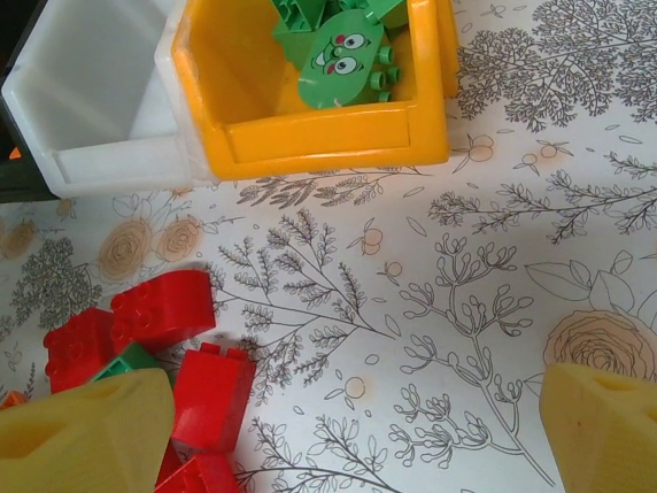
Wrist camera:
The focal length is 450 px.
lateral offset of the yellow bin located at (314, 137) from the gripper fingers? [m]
Estimate: 0.017 metres left.
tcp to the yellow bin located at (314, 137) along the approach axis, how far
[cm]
13.1 centimetres or so.
